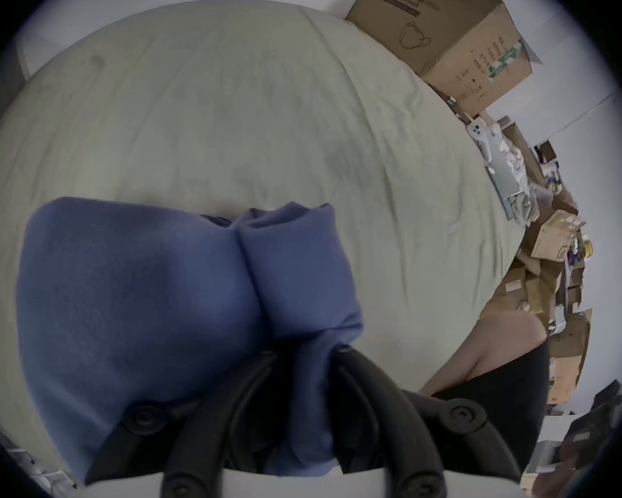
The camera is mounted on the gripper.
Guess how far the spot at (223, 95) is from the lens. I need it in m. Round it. Estimated at 0.14 m.
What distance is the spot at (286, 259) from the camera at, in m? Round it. The depth is 0.09 m.
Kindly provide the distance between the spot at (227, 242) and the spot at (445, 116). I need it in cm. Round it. Approximately 59 cm.
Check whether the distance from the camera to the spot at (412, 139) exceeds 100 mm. yes
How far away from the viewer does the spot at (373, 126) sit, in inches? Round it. It's roughly 8 in from the lens.
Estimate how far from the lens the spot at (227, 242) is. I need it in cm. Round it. 9 cm or so.
